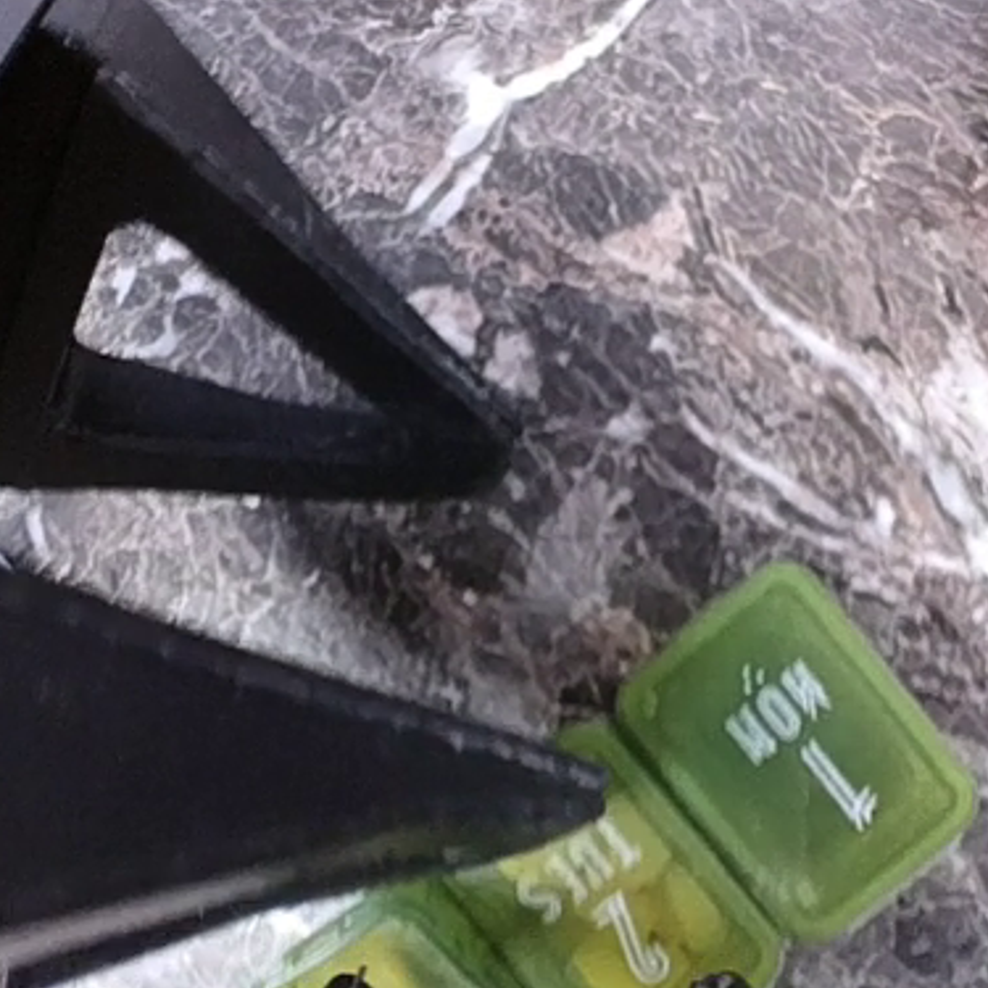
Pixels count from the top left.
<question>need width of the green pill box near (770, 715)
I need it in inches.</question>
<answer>~1.1 inches.</answer>
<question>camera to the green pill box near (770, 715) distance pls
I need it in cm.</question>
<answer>~9.9 centimetres.</answer>
